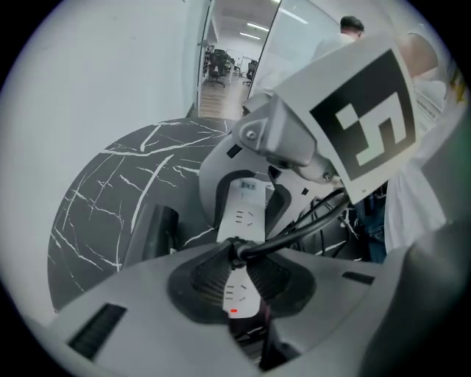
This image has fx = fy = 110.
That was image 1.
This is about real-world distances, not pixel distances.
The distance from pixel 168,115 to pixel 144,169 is 96cm.
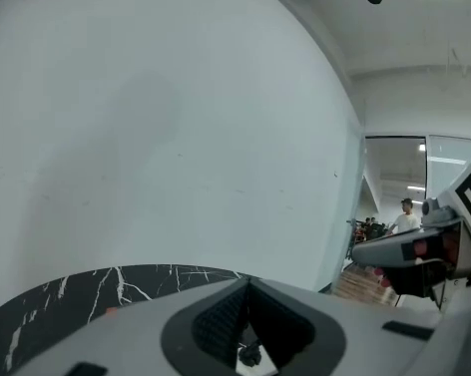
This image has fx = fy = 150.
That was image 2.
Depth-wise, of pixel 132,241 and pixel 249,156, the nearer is pixel 132,241.
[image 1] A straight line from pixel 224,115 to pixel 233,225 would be 205cm long.
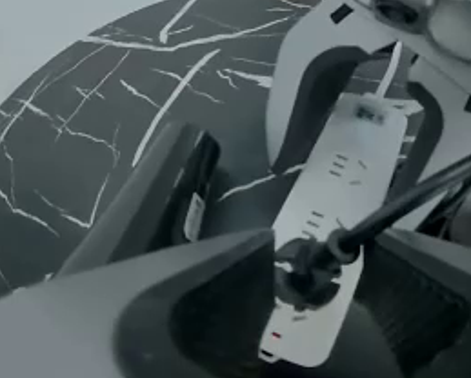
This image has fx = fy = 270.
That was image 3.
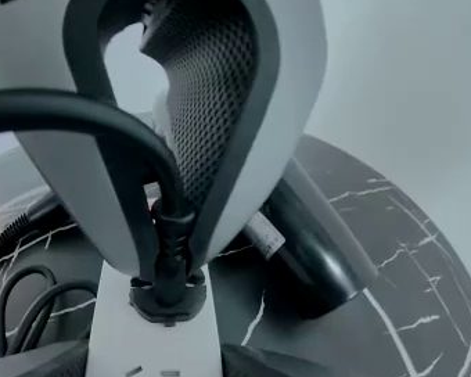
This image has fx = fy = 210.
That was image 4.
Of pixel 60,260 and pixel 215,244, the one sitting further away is pixel 60,260.
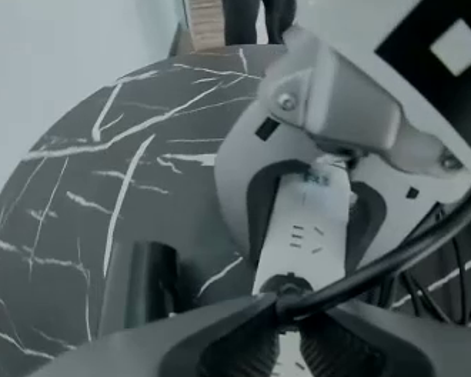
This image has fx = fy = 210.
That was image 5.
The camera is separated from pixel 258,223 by 13cm.
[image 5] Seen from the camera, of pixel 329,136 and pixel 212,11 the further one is pixel 212,11.
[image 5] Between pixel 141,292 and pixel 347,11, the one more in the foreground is pixel 347,11.
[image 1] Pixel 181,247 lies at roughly 12cm from the camera.
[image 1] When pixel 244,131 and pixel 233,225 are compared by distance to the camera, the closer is pixel 244,131.
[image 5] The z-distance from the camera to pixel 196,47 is 158cm.
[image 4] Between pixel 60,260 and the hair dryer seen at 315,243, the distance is 17cm.
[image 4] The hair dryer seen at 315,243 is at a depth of 11cm.
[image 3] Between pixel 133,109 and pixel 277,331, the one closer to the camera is pixel 277,331.
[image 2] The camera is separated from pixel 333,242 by 136cm.
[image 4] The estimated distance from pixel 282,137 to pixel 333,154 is 31cm.
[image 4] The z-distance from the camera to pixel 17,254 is 10cm.
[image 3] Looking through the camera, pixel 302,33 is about 11cm away.
